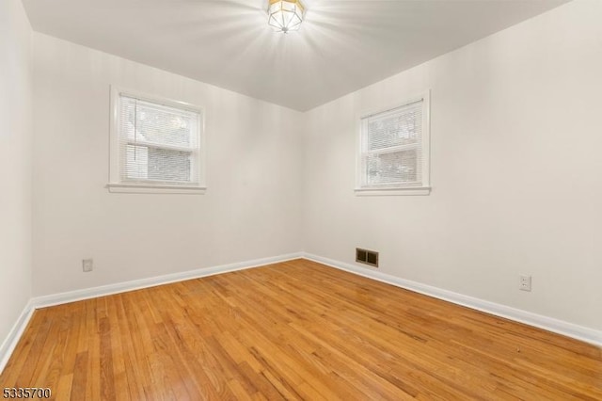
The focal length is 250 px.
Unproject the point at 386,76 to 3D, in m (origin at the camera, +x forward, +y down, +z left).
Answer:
(3.09, -1.54, -1.06)

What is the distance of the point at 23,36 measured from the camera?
198 cm

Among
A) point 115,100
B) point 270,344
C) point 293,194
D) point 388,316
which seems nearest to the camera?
point 270,344

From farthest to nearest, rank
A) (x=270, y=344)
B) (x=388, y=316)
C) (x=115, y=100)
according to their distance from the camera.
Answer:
(x=115, y=100) → (x=388, y=316) → (x=270, y=344)

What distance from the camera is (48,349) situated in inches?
64.2

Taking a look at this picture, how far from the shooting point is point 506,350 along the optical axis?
1.67 m

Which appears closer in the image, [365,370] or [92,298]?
[365,370]

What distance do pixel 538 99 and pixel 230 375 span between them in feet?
9.94

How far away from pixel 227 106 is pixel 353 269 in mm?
2891

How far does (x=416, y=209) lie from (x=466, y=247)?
0.61 metres

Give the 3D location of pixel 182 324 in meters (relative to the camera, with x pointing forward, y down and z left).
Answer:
(1.99, 0.99, 0.95)

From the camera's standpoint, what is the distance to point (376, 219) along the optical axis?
10.6 ft

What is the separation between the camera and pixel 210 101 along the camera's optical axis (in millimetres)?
3336

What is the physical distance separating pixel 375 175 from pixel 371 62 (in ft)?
4.39

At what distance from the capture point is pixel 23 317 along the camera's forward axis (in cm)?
196

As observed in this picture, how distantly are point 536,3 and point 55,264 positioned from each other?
4.68 m

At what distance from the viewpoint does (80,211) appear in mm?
2469

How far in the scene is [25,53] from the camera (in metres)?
2.06

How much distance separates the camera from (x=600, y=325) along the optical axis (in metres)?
1.76

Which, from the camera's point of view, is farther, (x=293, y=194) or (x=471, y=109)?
(x=293, y=194)

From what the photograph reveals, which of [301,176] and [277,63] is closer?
[277,63]

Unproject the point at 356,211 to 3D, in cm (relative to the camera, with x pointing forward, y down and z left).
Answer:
(350, 15, -77)

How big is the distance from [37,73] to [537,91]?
438cm
